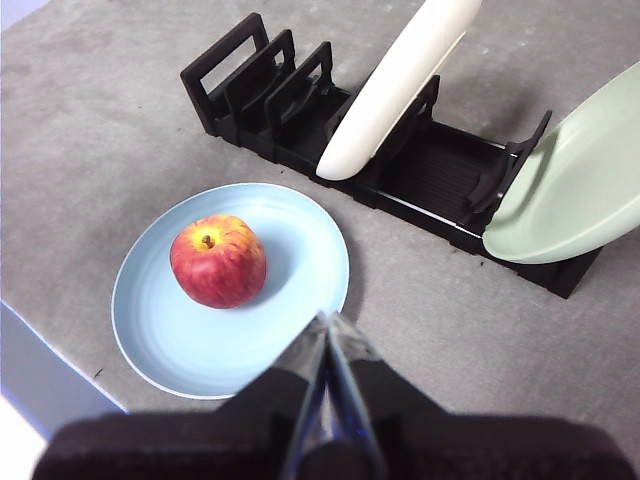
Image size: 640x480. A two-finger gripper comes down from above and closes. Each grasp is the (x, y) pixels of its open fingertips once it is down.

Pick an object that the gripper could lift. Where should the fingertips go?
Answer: [[169, 294], [271, 235]]

